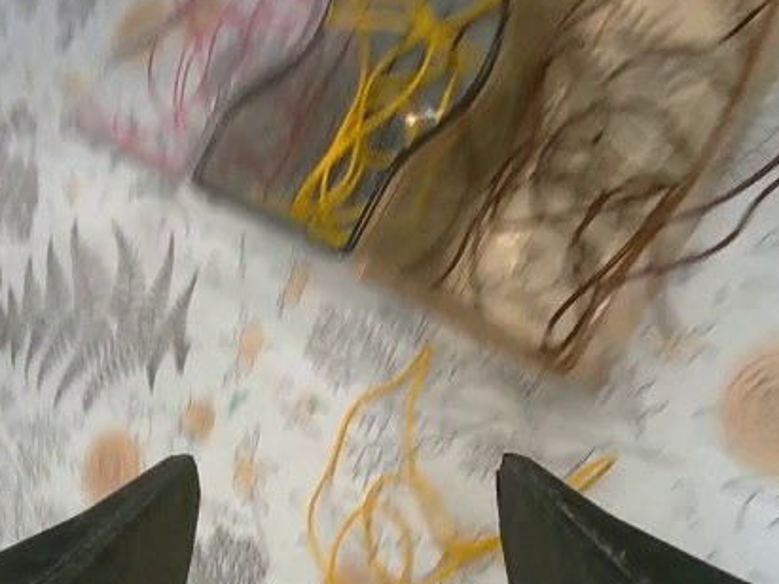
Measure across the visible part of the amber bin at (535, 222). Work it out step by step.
Actual span ≈ 8.9 cm
Opposite edges: (499, 42), (727, 167)
Span in pixels = √((727 - 499)² + (167 - 42)²) = 260 px
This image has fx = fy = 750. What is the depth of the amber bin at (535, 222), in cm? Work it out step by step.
Distance = focal length · actual span / span in pixels = 750 · 8.9 / 260 = 25.7 cm
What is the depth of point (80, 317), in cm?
39.0
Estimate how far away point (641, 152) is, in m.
0.267
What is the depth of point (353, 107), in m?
0.320
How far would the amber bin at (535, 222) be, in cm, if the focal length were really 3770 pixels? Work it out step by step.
Distance = focal length · actual span / span in pixels = 3770 · 8.9 / 260 = 129.1 cm
